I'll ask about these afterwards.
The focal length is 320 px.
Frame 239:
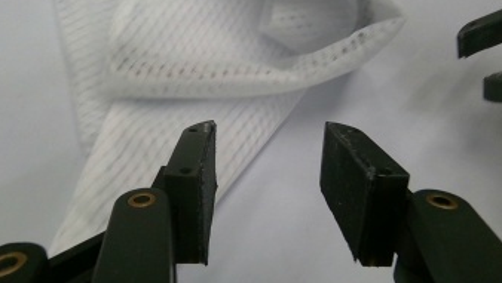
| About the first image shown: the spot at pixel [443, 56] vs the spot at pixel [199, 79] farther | The spot at pixel [443, 56]. |
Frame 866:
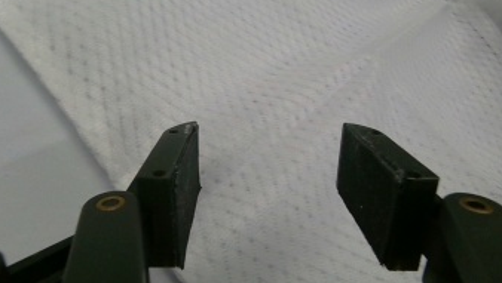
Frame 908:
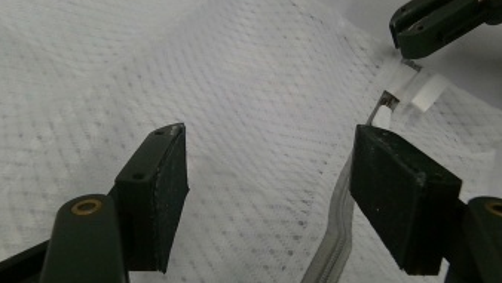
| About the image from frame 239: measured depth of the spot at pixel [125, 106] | 19.2 cm. |
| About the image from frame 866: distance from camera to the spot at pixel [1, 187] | 11.8 cm. |
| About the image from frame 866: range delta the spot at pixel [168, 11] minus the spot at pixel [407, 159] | 8.7 cm. |
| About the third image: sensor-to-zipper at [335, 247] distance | 15.7 cm. |
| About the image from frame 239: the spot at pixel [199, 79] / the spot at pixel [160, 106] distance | 3.0 cm. |
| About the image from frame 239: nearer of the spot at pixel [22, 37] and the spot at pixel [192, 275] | The spot at pixel [192, 275]. |
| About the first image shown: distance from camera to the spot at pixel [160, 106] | 19.9 cm. |
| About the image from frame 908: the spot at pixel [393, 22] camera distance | 19.1 cm. |
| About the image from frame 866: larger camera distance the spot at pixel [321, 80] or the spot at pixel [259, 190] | The spot at pixel [321, 80]. |
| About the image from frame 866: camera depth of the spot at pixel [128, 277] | 5.0 cm. |
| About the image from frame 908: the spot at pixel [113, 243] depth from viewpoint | 5.9 cm. |
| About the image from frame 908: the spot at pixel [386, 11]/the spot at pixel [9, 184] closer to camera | The spot at pixel [9, 184]. |
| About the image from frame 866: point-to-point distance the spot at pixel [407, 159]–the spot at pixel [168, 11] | 14.2 cm. |
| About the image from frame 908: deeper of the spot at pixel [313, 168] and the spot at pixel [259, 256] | The spot at pixel [313, 168]. |
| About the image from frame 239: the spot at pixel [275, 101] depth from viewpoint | 22.1 cm. |
